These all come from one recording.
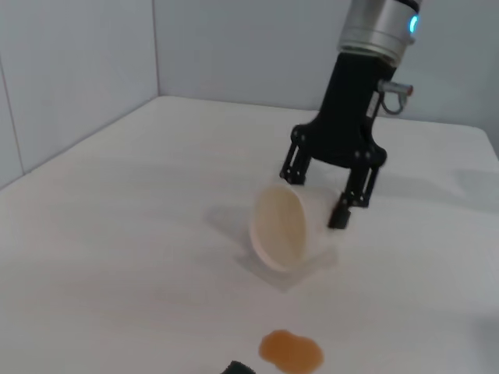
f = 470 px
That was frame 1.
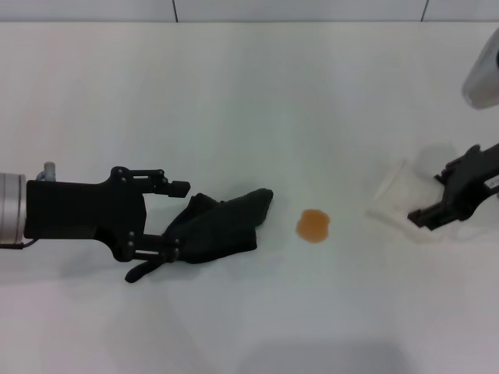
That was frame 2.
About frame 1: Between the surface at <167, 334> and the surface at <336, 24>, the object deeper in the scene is the surface at <336, 24>.
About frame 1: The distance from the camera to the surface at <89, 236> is 48 cm.
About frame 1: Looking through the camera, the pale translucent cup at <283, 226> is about 43 cm away.
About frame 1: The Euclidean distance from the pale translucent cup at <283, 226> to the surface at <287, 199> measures 3 cm.
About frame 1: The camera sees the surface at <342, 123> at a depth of 40 cm.
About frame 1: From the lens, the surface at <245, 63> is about 86 cm away.
